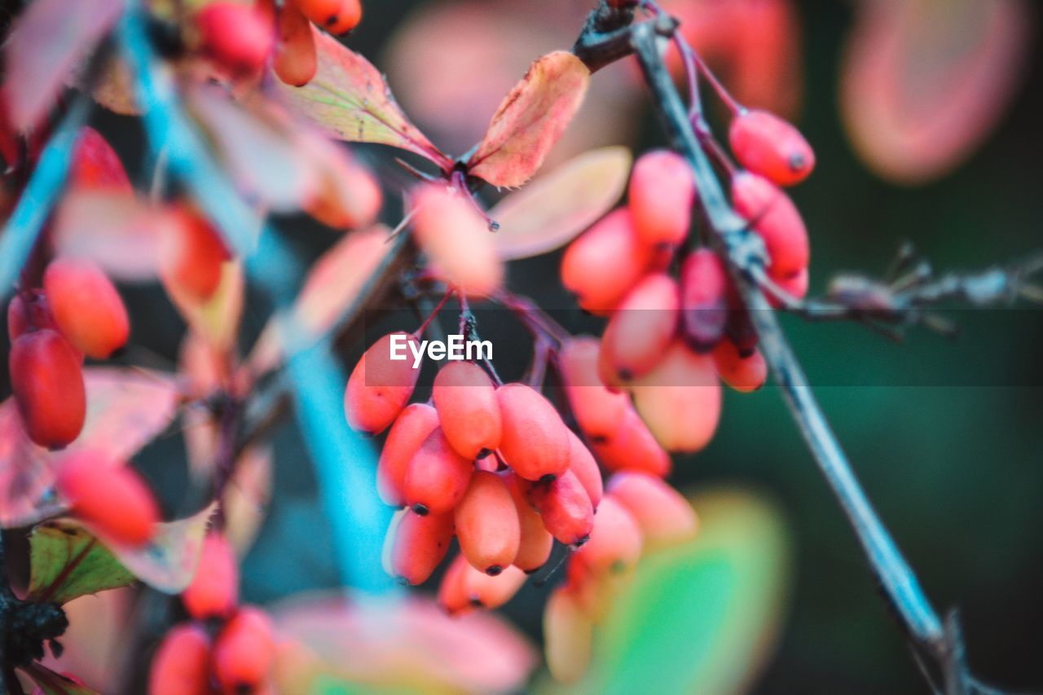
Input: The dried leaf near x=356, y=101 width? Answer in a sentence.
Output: Edge to edge, the dried leaf near x=356, y=101 spans 7 millimeters.
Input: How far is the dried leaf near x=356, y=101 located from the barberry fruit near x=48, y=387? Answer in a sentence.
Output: The 3D distance between the dried leaf near x=356, y=101 and the barberry fruit near x=48, y=387 comes to 34 millimeters.
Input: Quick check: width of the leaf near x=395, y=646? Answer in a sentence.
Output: From the image, the width of the leaf near x=395, y=646 is estimated at 8 millimeters.
